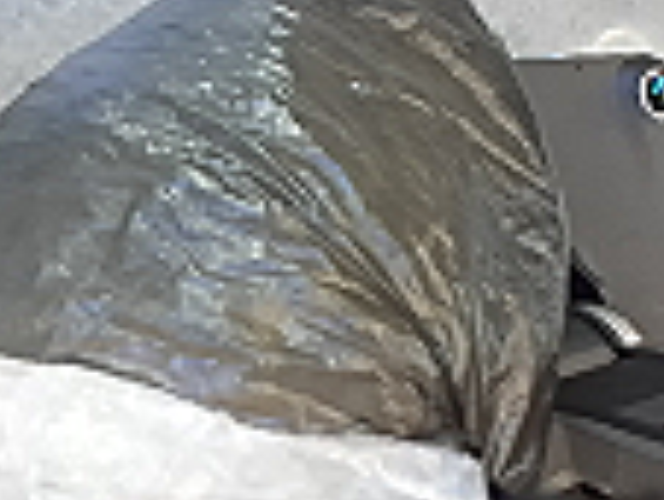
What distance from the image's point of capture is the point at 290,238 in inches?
5.53

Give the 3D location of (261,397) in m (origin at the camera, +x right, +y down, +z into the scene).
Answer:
(-0.015, 0.032, 0.116)

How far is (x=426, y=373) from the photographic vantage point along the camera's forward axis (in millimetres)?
125

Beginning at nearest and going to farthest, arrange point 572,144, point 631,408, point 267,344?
1. point 267,344
2. point 631,408
3. point 572,144

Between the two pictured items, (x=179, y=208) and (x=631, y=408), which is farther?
(x=631, y=408)

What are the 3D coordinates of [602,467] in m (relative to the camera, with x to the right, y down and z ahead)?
(0.124, 0.099, 0.237)

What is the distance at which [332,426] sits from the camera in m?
0.116

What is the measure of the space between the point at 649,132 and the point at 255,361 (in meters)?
0.559

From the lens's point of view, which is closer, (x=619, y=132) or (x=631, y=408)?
(x=631, y=408)

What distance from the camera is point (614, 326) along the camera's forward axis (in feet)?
1.106

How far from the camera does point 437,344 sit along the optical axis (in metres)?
0.131

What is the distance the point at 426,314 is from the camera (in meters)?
0.133

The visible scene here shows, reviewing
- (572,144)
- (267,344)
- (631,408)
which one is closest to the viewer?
(267,344)

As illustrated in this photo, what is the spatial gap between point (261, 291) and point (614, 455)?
0.625 ft

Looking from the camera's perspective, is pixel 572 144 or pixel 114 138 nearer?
pixel 114 138

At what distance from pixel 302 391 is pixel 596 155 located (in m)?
0.499

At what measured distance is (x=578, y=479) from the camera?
251 millimetres

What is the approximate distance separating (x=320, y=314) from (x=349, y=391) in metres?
0.019

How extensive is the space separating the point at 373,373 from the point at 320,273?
0.094ft

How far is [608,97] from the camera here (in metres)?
0.532

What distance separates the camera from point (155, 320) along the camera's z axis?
12.7 cm

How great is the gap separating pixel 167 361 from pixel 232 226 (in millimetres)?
39

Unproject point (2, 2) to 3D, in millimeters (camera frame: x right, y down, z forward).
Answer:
(-393, -296, 661)
